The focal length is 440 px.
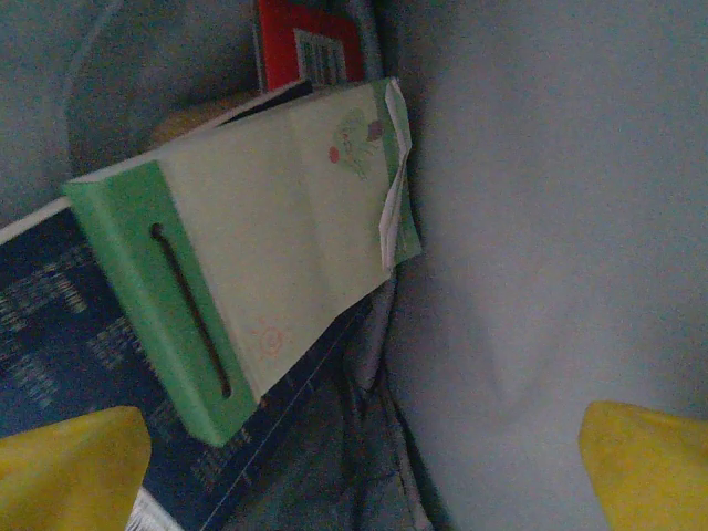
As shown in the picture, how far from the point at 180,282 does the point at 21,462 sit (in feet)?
0.18

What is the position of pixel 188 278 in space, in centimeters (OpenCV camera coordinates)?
(-4.5, 0.4, 11.8)

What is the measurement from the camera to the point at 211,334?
12.6 cm

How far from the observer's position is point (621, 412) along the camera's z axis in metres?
0.08

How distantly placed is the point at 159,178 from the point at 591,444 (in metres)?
0.12

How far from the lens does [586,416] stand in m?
0.09

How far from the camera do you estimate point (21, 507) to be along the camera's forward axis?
62 millimetres

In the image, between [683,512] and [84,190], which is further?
[84,190]

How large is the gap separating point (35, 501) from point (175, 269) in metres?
0.06

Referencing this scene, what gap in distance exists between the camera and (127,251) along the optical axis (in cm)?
10.3

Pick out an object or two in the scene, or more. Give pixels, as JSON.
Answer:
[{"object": "red packet", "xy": [304, 44]}, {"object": "navy book", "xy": [66, 354]}, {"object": "pale green packet", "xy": [266, 254]}]

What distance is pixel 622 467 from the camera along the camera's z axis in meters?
0.08

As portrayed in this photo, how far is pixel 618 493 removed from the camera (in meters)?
0.08

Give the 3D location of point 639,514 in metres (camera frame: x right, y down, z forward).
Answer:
(0.050, 0.044, 0.076)

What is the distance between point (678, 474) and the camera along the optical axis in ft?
0.22

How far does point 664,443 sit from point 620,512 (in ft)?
0.07
